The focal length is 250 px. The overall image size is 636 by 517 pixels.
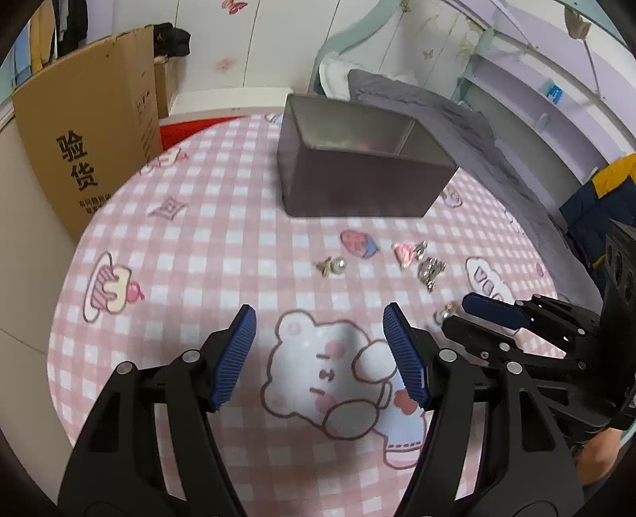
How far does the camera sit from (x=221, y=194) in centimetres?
18.8

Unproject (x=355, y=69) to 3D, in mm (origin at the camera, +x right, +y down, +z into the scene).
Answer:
(183, -885, 1003)

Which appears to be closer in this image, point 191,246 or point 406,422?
point 406,422

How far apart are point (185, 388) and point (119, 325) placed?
0.098 m

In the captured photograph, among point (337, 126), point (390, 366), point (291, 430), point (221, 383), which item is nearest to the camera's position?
point (221, 383)

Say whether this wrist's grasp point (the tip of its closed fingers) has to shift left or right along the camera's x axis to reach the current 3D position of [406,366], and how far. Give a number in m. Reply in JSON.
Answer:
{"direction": "right", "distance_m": 0.033}

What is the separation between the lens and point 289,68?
3.506 ft

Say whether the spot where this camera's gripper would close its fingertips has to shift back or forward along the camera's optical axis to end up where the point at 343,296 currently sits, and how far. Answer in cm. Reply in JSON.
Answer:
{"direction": "forward", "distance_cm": 3.1}

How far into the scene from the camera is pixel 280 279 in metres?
0.158

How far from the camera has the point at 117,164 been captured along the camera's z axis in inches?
20.25

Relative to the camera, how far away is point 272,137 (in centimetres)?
25.2

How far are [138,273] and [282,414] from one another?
0.416 feet

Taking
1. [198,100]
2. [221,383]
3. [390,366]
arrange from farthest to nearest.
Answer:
[198,100] > [390,366] > [221,383]

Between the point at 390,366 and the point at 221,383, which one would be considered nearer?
the point at 221,383

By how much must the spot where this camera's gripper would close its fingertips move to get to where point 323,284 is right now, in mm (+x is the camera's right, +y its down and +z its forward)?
(3, -8, 33)

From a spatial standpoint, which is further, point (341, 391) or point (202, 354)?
point (341, 391)

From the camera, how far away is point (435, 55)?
1129 millimetres

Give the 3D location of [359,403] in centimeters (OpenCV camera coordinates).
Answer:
(2.3, 9.2, 12.0)

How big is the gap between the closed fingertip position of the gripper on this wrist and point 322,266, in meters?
0.046

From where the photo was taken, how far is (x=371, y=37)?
99.0 centimetres

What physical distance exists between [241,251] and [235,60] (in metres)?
1.263

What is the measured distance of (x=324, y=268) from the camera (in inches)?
6.73

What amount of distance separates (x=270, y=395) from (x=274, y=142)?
0.771ft

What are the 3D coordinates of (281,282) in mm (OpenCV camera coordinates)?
(-25, 24, 157)

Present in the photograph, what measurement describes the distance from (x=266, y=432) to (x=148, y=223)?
16.4cm

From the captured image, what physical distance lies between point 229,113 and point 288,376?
1.077 metres

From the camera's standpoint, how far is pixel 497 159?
991 millimetres
